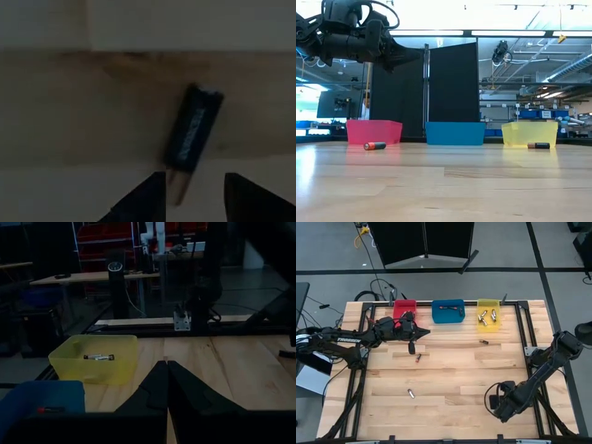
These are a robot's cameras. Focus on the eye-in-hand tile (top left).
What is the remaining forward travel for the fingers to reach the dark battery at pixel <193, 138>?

0.5 in

